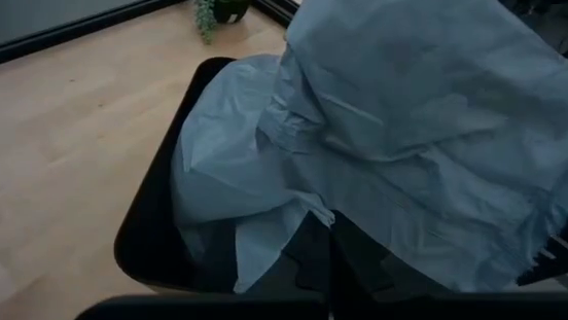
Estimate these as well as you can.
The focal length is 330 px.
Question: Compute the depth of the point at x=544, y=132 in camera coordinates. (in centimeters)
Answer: Its depth is about 13.4 centimeters.

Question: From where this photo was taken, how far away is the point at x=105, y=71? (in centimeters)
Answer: 57.4 centimeters.

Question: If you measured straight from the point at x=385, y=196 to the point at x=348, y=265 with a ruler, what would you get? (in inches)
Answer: Estimated: 3.1 inches.

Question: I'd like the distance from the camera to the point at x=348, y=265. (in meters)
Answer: The camera is 0.072 meters from the point at x=348, y=265.

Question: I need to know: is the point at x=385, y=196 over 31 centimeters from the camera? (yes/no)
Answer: no

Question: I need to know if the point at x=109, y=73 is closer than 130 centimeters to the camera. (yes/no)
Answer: yes

